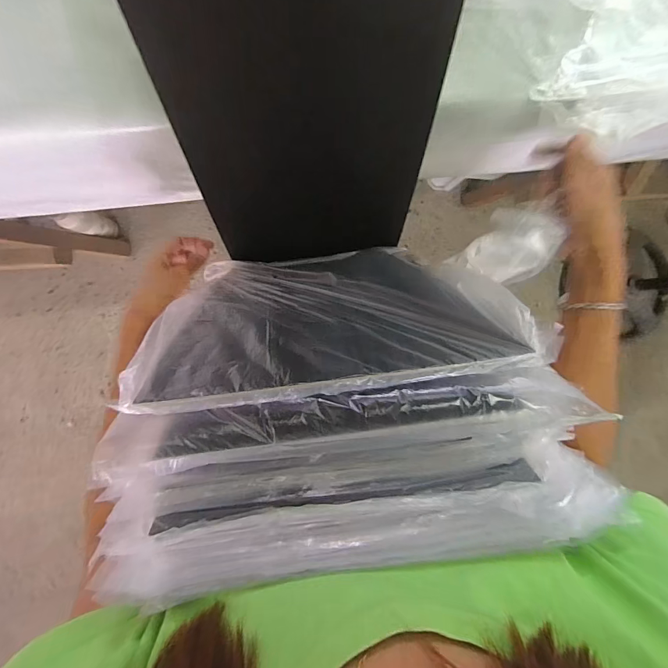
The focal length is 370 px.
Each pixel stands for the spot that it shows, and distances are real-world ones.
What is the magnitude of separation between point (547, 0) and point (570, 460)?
43.3 centimetres

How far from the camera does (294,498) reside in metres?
0.237

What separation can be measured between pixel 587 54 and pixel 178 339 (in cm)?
47.1

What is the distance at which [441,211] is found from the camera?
3.896 feet

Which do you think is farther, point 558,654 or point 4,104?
point 4,104

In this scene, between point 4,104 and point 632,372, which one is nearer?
point 4,104

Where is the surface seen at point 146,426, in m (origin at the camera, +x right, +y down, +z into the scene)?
(-0.129, 0.064, 0.253)

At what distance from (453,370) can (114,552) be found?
0.234 m

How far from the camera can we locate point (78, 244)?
115.2cm

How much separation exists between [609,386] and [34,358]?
1345mm

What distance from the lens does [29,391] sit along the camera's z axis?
1.068 metres

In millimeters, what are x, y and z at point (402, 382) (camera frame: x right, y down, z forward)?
(43, 30, 226)

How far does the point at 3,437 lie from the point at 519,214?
1412 millimetres

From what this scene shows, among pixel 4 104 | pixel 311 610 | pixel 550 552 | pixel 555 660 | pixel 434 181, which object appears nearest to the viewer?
pixel 555 660

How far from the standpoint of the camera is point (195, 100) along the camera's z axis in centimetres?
37.0

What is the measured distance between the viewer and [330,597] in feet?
0.654

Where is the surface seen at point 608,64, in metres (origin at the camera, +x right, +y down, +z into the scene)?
(0.272, -0.267, 0.364)

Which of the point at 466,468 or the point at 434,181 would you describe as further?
the point at 434,181

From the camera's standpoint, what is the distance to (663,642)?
0.573 ft

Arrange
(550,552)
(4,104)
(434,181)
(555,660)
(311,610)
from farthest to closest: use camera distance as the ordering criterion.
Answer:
1. (434,181)
2. (4,104)
3. (550,552)
4. (311,610)
5. (555,660)

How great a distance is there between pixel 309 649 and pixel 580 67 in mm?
526

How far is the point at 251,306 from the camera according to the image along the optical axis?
334 millimetres

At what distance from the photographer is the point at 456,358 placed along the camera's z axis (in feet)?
0.786
